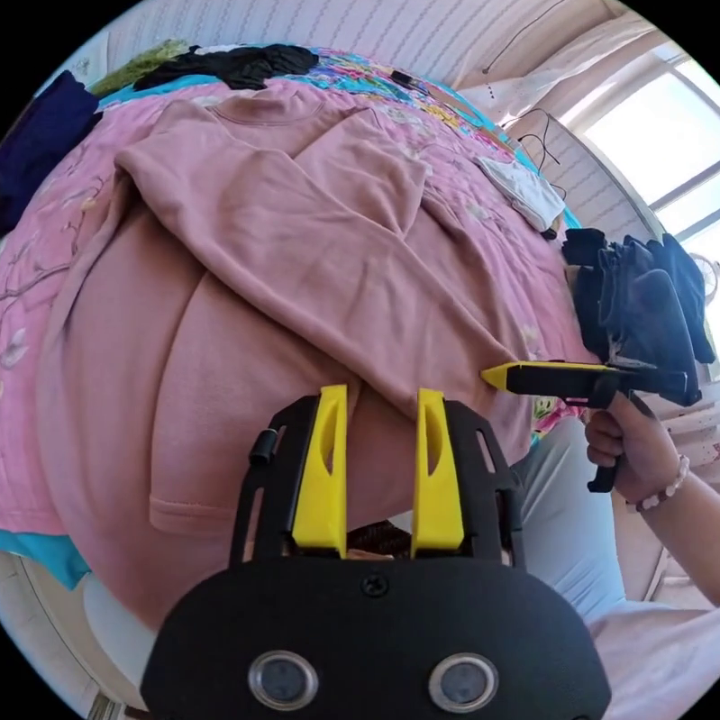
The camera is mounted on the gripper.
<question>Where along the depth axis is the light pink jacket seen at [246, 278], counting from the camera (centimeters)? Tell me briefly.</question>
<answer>In camera coordinates, the light pink jacket seen at [246, 278] has a depth of 20.1 centimeters.</answer>
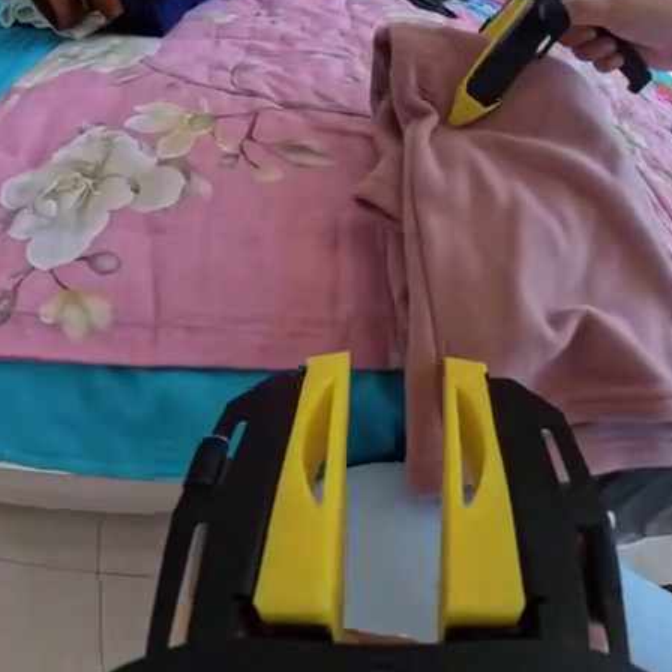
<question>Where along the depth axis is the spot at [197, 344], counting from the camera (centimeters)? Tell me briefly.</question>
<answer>In camera coordinates, the spot at [197, 344] has a depth of 25.9 centimeters.</answer>
